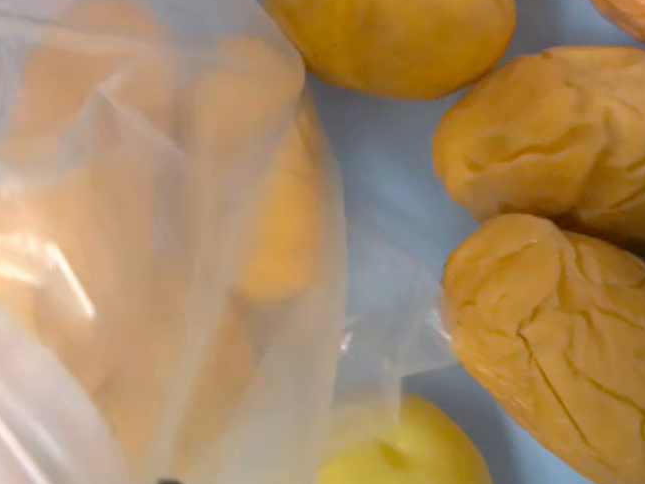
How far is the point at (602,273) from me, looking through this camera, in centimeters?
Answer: Maybe 22 cm.
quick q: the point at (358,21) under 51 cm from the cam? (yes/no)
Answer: Yes.
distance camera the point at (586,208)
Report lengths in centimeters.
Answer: 24 cm, roughly.
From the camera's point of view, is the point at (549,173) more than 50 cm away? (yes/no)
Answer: No.
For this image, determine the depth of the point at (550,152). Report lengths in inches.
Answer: It's 9 in away.
